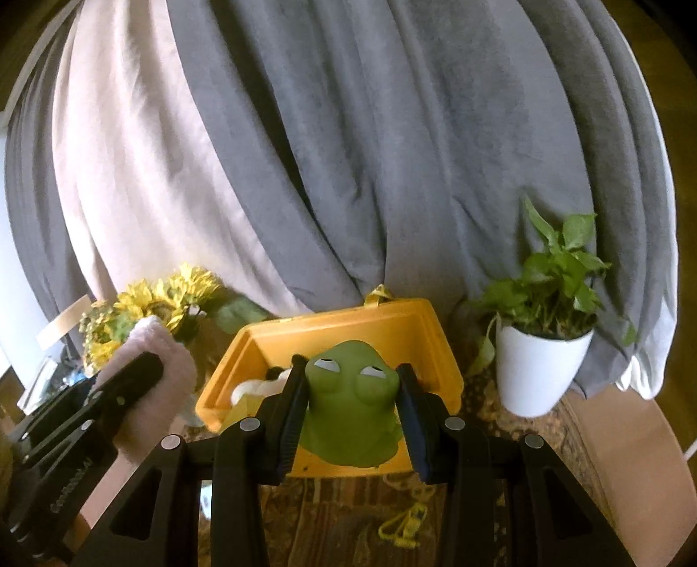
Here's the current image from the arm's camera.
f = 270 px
Operator: Quick one: the green frog toy at pixel 354,408 nearer the lens than the patterned rug at pixel 509,422?
Robot: yes
Operator: How far does the camera sit from the open yellow bin at pixel 347,323, in inches?
Robot: 15.7 inches
Operator: Estimate how far from the lens the spot at 309,107 is. (Unit: inches)
Robot: 11.9 inches
Operator: Distance from camera to the spot at 187,256 minus distance to the spot at 554,297: what is it, in inches?
Robot: 6.3 inches
Operator: Determine the distance from the patterned rug at pixel 509,422 to the green frog toy at pixel 354,408. (Unit: inches)
Robot: 13.5 inches
Operator: Depth to the spot at 292,86, please. (Unit: inches)
Robot: 11.2 inches
Operator: What's the camera depth reading for the spot at 306,480, in inches?
Robot: 11.6 inches
Operator: Tell me how far it is between the open yellow bin at pixel 347,323 and the spot at 306,480. (Unit: inches)
Robot: 9.2 inches
